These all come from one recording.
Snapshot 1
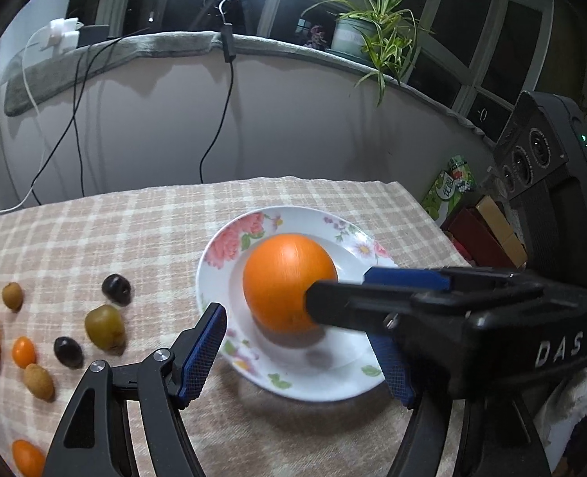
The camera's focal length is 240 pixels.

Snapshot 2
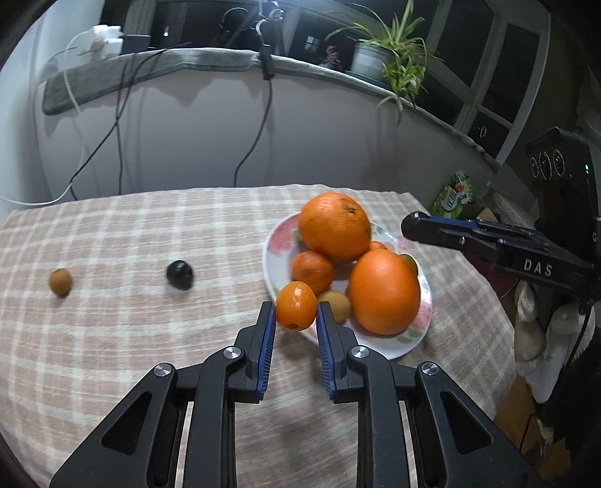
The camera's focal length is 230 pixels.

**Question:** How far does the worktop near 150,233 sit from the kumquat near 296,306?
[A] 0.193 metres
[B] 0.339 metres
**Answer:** A

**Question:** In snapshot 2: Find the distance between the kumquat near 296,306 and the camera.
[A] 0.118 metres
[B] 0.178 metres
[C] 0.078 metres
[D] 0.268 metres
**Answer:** A

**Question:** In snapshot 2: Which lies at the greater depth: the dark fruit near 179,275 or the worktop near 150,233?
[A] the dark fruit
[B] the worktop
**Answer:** B

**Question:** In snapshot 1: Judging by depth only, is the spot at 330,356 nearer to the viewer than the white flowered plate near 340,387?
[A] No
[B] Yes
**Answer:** A

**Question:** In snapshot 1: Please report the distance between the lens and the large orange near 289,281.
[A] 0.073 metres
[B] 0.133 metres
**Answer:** B

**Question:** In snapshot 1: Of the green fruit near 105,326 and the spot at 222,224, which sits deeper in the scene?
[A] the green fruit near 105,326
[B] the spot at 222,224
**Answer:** B

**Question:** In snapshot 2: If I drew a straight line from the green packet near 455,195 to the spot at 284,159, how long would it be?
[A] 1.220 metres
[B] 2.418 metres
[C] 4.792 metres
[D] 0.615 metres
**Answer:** D

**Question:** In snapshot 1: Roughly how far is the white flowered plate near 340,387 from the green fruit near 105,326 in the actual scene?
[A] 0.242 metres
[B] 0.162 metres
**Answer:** B

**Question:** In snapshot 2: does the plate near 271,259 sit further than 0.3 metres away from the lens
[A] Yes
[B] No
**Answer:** B

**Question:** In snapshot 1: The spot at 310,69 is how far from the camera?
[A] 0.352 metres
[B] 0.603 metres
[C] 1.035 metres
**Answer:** A

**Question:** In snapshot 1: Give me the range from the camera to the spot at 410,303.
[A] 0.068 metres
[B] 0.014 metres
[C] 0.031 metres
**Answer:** A

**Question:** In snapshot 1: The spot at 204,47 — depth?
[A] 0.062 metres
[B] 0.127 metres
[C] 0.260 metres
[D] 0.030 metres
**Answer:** C

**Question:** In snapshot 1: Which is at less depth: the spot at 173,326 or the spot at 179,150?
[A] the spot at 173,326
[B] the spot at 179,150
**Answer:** A

